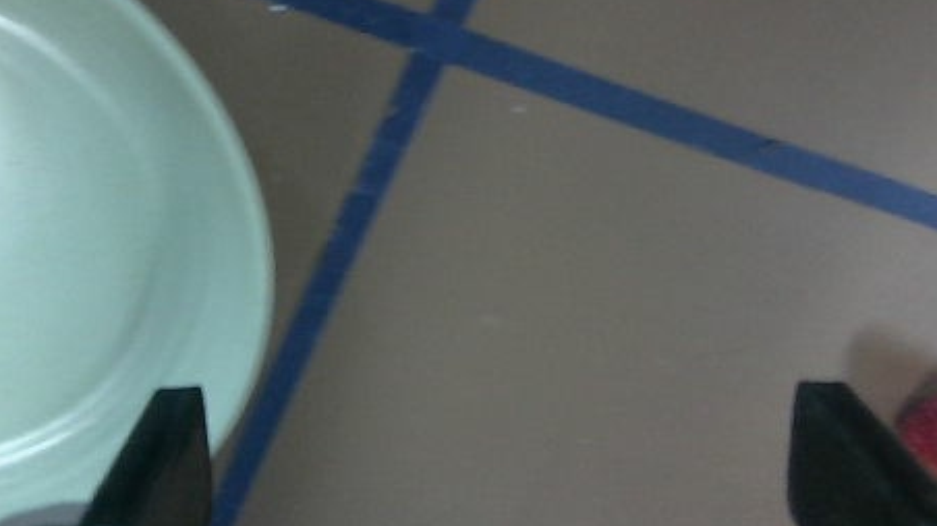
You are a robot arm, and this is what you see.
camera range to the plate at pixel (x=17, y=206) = 25 cm
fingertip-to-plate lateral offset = 12 cm left
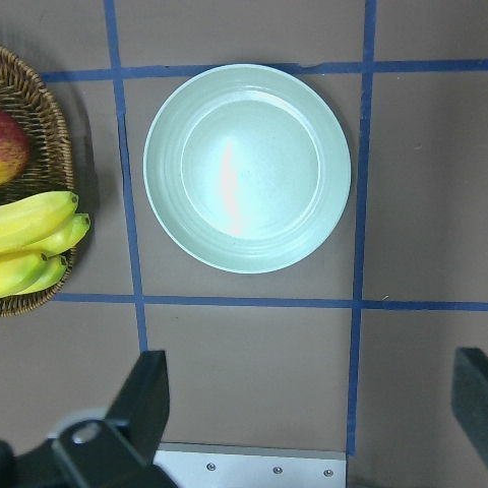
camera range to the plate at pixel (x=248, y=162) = 47 cm
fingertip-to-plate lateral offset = 5 cm left
